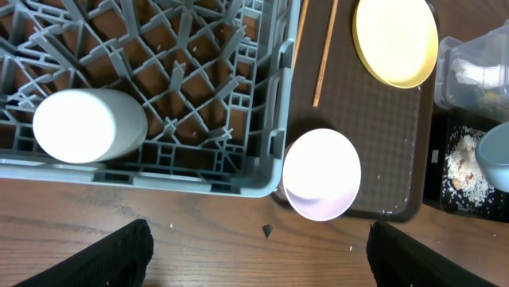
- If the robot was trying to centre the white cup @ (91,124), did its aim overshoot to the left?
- No.
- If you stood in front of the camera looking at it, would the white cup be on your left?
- No.
